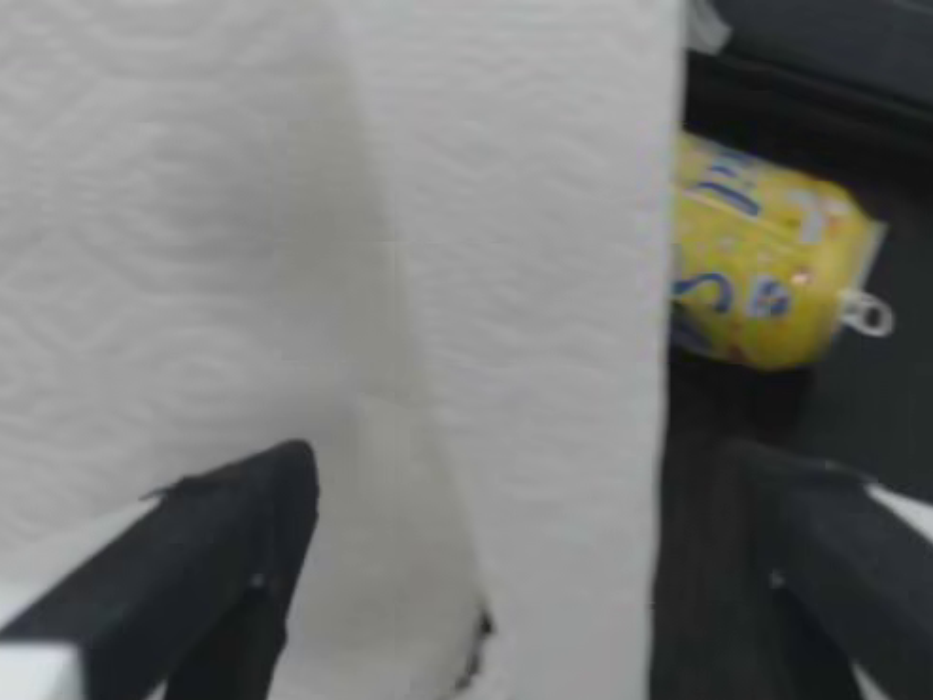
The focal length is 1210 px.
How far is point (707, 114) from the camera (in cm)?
52.9
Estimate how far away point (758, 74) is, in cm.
53.0
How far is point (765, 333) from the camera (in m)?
0.380
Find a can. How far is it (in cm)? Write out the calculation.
Location: (762, 246)
Edges: (781, 369), (785, 169)
Span in the image = sqrt((785 - 781)**2 + (369 - 169)**2) = 200 px
Real span ~ 6.4 cm
Depth = focal length * real span / span in the image = 1210 * 6.4 / 200 = 38.7 cm
